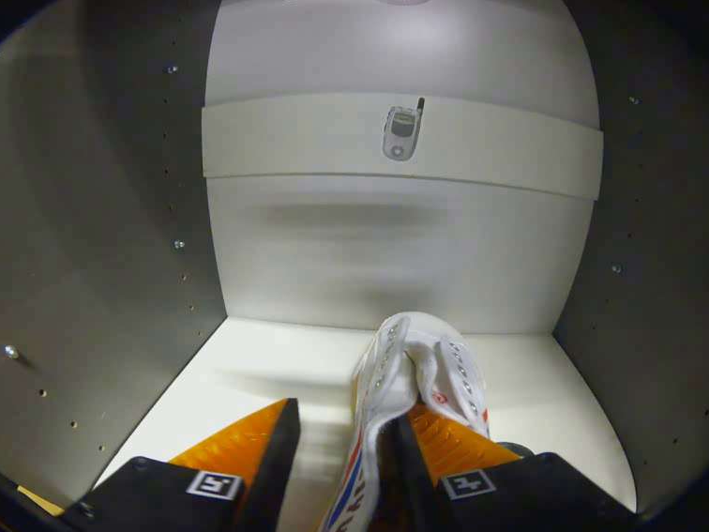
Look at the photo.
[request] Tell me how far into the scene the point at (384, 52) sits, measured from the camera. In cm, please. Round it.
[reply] 18
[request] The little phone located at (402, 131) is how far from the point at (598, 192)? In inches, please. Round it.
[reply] 7
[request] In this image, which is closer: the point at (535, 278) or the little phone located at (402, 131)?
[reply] little phone located at (402, 131)
